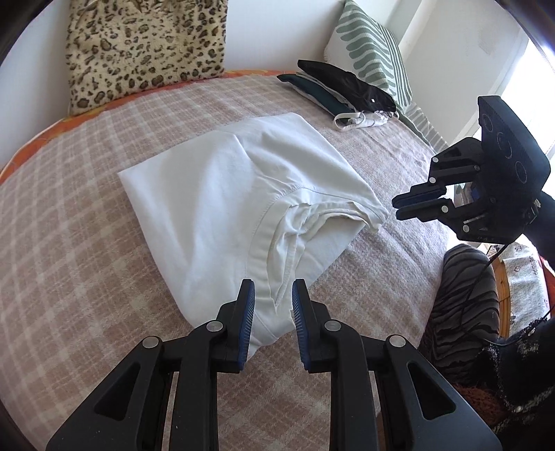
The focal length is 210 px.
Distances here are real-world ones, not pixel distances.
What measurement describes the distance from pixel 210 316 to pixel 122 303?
0.080 metres

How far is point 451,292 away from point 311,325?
29.8 centimetres

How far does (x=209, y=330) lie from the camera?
7.5 centimetres

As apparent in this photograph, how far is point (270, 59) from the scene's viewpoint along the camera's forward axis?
561 millimetres

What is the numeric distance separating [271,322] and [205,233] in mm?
80

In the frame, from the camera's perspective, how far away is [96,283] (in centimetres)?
13.1

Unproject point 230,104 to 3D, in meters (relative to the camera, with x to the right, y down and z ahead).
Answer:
(-0.075, -0.221, 0.321)

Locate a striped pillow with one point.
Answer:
[371,52]

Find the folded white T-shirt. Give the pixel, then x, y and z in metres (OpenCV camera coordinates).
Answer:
(225, 208), at (-0.038, -0.017, 0.166)

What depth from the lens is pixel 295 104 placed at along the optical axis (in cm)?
38.1

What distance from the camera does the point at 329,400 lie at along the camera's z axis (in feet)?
0.429

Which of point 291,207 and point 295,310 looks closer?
point 295,310

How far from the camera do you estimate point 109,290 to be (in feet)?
0.434

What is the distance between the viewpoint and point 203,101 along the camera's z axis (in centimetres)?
31.1

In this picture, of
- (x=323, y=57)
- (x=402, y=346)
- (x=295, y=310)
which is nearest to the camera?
(x=402, y=346)

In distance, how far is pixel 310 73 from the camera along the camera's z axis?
0.397m

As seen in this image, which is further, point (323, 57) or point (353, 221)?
point (323, 57)

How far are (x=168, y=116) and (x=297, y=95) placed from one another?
30.1 centimetres

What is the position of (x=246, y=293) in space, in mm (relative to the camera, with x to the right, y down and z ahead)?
(-13, 32, 104)
